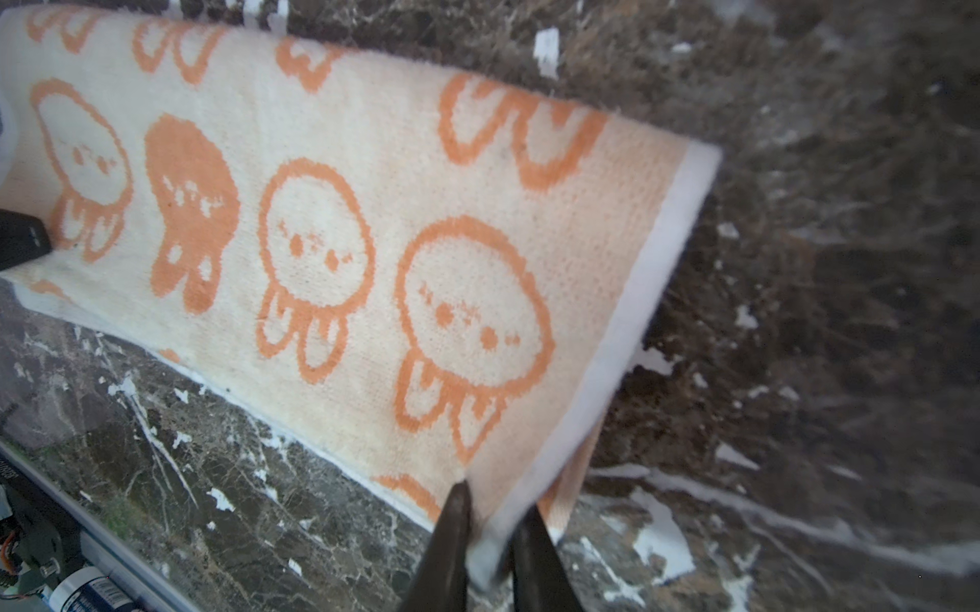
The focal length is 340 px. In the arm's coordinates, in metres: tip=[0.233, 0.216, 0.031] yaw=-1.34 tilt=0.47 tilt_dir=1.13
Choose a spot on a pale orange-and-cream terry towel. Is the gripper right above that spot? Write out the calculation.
Pale orange-and-cream terry towel: at (386, 240)
Spot straight below the gripper: (483, 502)
Gap right in the image: about -0.030 m
Gap up in the image: about 0.066 m
Image right, in the arm's axes = (cos(yaw), sin(yaw)) = (cos(-1.34), sin(-1.34)) = (0.229, -0.973)
Image up, in the arm's axes = (-sin(yaw), cos(yaw)) = (0.973, 0.229)
Move = gap right * image right + gap up * image up = -0.030 * (0.229, -0.973) + 0.066 * (0.973, 0.229) = (0.057, 0.044) m
Goal = tip + move = (0.233, 0.216) + (0.057, 0.044) = (0.290, 0.260) m
Distance to move = sqrt(0.057^2 + 0.044^2) = 0.072 m
Lined up (within 0.02 m)? 0.072 >= 0.02, so no
